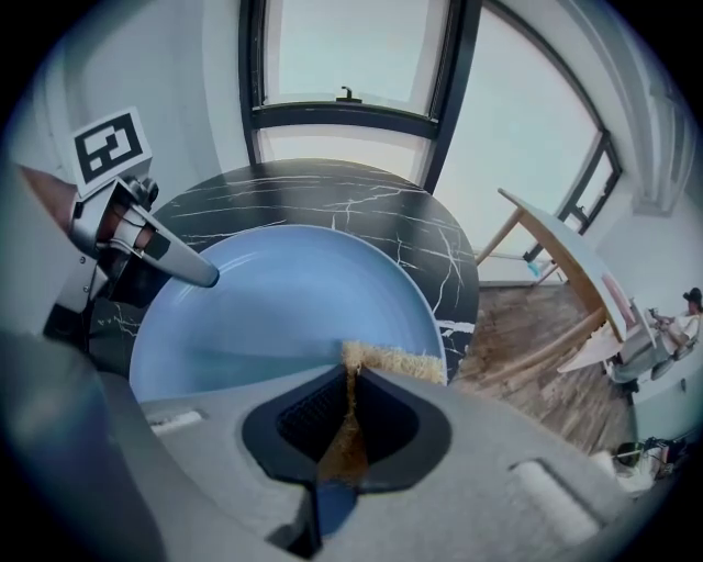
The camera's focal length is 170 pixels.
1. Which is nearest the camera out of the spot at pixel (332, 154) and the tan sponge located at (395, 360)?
the tan sponge located at (395, 360)
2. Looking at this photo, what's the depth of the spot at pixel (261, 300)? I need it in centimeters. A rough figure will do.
14 centimeters
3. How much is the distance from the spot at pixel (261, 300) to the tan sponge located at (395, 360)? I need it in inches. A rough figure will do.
5 inches
